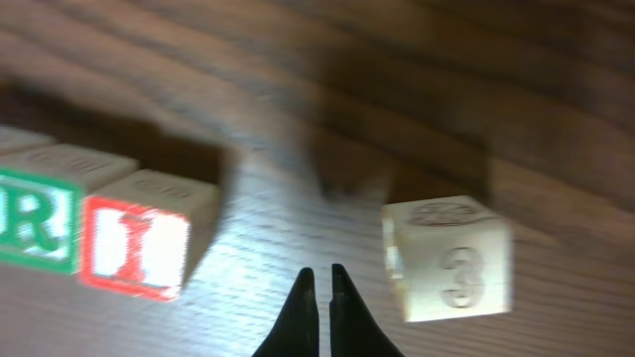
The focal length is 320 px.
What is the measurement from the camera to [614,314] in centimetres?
13.3

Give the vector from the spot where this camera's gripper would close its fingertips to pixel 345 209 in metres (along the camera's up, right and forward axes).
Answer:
(0.022, 0.012, 0.027)

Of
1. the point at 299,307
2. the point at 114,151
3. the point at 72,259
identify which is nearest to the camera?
the point at 299,307

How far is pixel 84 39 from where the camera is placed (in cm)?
10.7

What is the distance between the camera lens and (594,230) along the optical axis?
123mm

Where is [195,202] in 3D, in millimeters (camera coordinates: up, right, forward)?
(-8, -38, 102)

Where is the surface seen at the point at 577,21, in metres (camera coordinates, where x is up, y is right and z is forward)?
(0.051, 0.087, 0.105)

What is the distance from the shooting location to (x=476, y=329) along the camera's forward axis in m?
0.135

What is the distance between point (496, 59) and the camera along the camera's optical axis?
10.8cm

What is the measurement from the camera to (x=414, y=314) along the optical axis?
94 mm

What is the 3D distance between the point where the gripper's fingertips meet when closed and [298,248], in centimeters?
3.3

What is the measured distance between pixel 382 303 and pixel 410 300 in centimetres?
4.2

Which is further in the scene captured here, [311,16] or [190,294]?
[190,294]

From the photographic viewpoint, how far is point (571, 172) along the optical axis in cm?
11.8

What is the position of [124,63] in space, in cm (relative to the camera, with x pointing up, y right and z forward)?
(3.9, -6.5, 10.9)

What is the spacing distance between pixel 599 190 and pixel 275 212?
12.2 cm

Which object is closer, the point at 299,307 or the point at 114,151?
the point at 299,307

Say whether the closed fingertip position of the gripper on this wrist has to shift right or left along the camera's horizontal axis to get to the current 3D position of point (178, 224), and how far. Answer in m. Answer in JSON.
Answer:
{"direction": "left", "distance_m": 0.039}

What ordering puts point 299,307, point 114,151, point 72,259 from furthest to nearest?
1. point 114,151
2. point 72,259
3. point 299,307

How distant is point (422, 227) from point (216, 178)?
0.241 ft

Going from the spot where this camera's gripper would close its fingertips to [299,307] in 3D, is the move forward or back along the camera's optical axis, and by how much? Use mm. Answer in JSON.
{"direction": "back", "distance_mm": 24}

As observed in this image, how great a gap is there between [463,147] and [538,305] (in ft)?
0.251

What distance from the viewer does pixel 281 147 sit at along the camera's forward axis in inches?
4.57

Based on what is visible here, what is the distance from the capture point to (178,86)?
11.1 cm

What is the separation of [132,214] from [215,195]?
0.031 m

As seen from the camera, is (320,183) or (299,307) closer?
(299,307)

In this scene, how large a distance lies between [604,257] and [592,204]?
0.024 m
